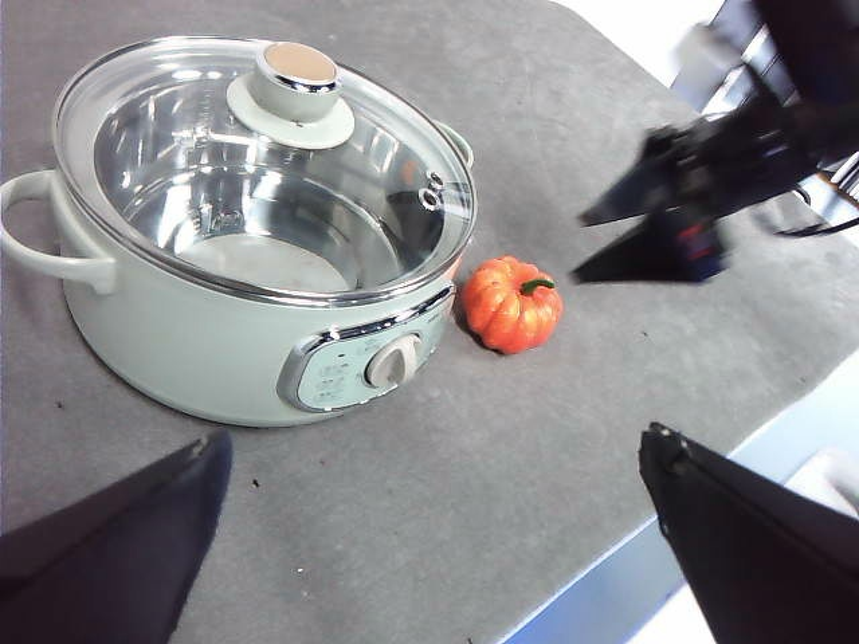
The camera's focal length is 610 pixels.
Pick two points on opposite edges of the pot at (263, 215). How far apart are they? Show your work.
Physical size ≈ 24.4 cm
Opposite edges: (54, 113), (437, 345)
Size in pixels = √((437 - 54)² + (345 - 113)²) = 448 px
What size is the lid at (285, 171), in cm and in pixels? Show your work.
Physical size ≈ 24.5 cm
Opposite edges: (57, 152), (472, 188)
Size in pixels = √((472 - 57)² + (188 - 152)²) = 417 px
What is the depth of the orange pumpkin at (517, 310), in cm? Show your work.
Physical size ≈ 8.0 cm
Opposite edges: (471, 278), (550, 333)
Size in pixels = √((550 - 471)² + (333 - 278)²) = 96 px
Depth = focal length · physical size / size in pixels = 610 · 8.0 / 96 = 50.8 cm
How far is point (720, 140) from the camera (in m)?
0.391
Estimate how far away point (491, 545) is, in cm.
39.5
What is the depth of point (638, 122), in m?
0.908
